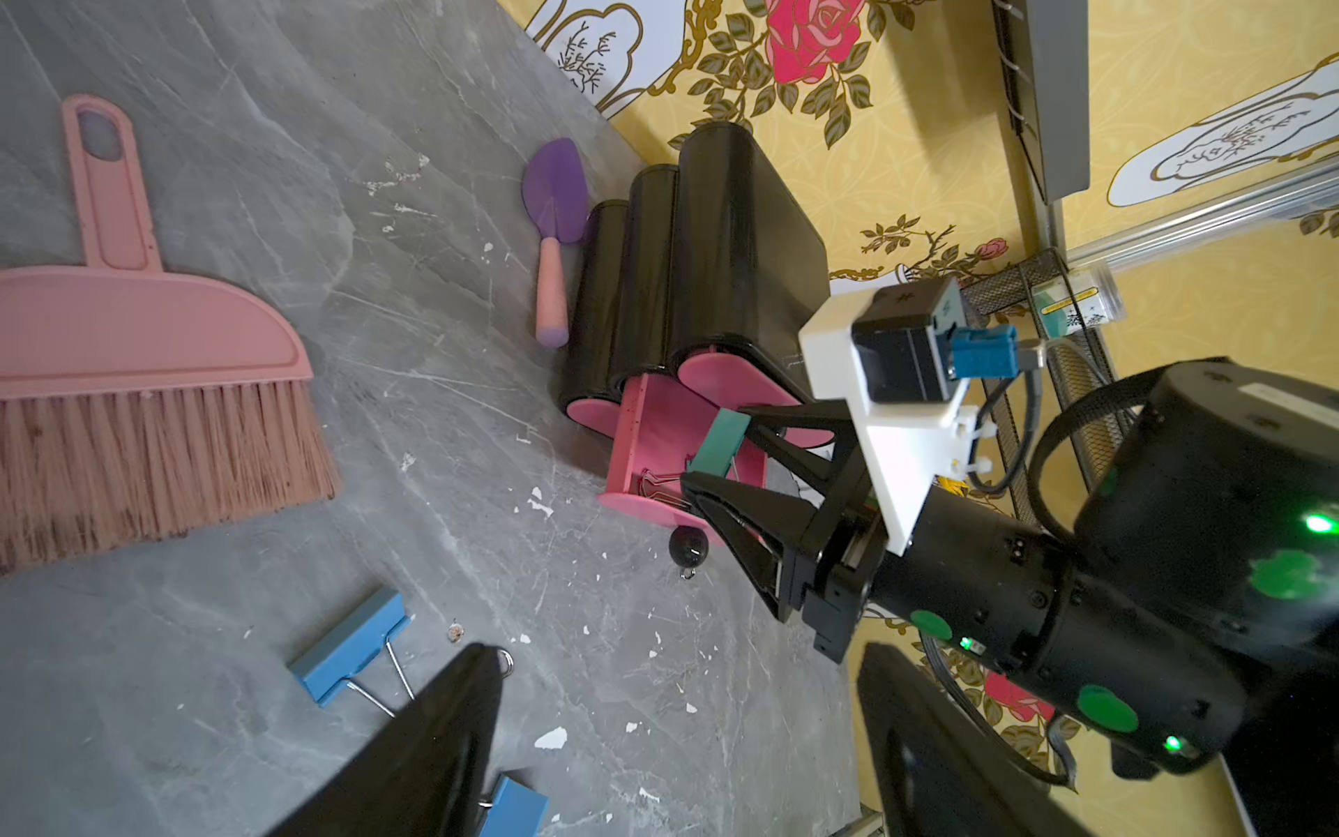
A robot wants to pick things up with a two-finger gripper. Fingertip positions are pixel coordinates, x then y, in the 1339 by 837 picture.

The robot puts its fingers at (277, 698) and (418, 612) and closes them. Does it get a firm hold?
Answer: Yes

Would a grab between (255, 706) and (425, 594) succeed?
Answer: Yes

